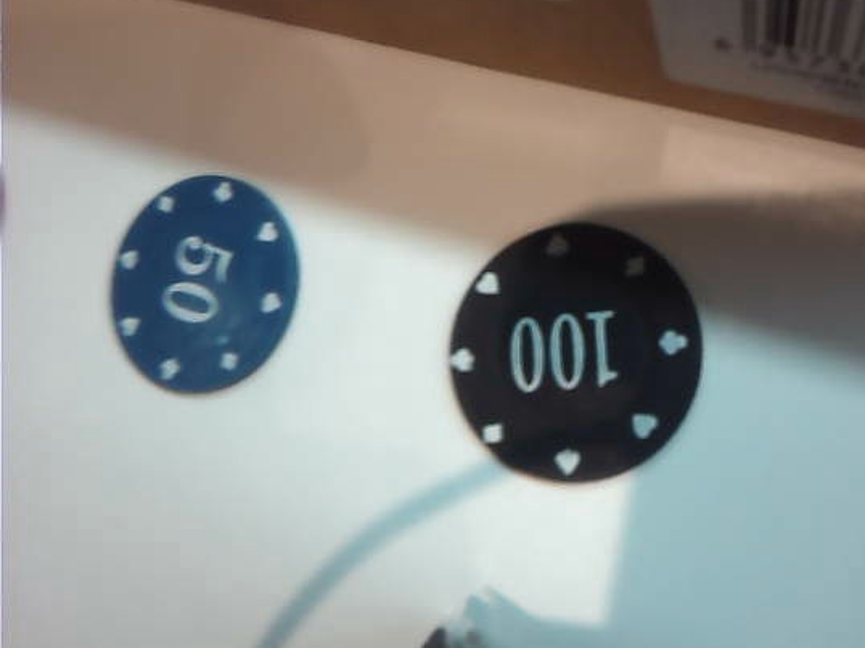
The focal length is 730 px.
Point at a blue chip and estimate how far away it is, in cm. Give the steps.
Pixel: (203, 282)
Endpoints: (183, 392), (226, 178)
Size in pixels = √((226 - 183)² + (392 - 178)²) = 218 px
Physical size ≈ 3.9 cm
Depth = focal length × physical size / size in pixels = 730 × 3.9 / 218 = 13.1 cm
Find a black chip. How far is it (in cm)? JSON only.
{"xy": [578, 351], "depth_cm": 10.9}
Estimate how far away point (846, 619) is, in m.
0.096
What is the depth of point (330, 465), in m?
0.121
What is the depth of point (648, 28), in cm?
8.9
